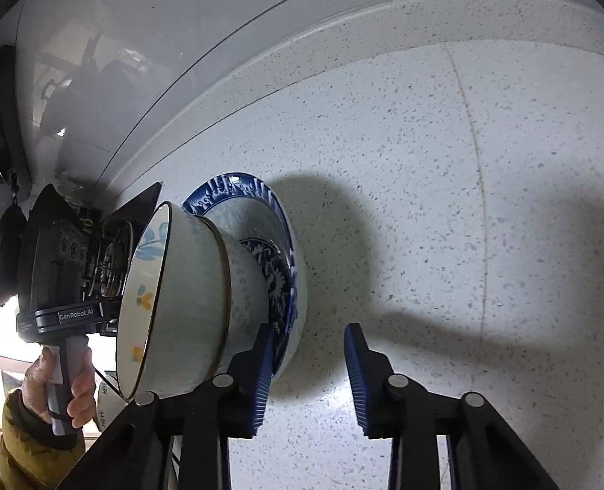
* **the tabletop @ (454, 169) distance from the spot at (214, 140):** 27.0 cm
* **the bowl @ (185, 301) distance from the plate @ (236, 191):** 9.0 cm
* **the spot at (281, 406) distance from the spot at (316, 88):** 25.4 cm
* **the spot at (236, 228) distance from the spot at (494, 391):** 18.6 cm
